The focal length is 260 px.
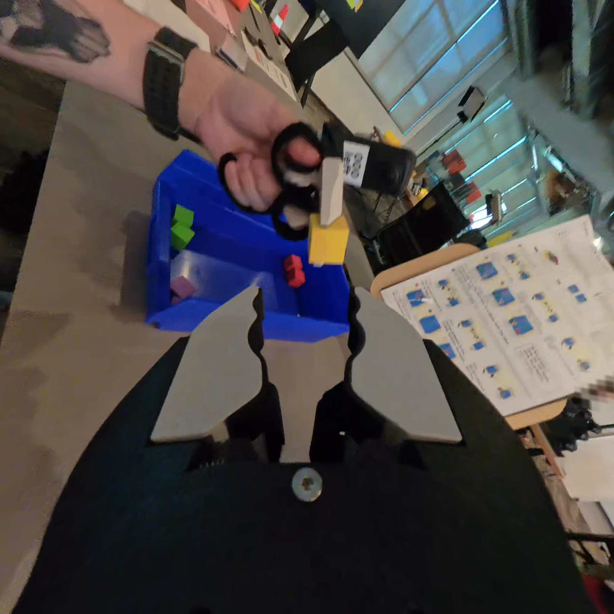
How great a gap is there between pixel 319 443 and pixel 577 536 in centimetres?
457.7

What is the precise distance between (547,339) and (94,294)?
0.678m

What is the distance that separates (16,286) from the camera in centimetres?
23.2

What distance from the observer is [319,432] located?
1.258ft

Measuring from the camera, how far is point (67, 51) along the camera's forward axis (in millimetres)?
205

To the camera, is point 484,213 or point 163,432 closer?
point 163,432

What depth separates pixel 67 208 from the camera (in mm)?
290

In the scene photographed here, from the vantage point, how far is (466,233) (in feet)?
13.798

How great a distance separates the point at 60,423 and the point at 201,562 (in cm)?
26.1

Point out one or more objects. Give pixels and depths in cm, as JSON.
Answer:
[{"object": "round-cornered wooden board", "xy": [531, 415], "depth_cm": 42.9}, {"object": "red block", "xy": [294, 271], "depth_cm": 49.7}, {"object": "cube", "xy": [327, 244], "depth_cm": 17.5}, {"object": "blue bin", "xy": [288, 326], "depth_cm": 35.2}, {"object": "beige tabletop", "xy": [66, 349], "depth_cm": 23.7}, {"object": "purple block", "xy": [181, 289], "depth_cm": 31.3}]

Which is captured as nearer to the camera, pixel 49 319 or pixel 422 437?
pixel 422 437

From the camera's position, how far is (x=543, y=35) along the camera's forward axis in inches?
159.26

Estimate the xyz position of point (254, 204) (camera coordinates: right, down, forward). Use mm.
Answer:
(-51, -99, 247)

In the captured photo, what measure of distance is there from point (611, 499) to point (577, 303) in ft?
21.821

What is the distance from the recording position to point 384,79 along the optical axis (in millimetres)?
4657

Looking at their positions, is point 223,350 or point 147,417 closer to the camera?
point 147,417

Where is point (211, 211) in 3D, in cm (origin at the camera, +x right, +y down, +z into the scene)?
(-14.7, -14.7, 39.7)

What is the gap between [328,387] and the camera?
1.504 feet
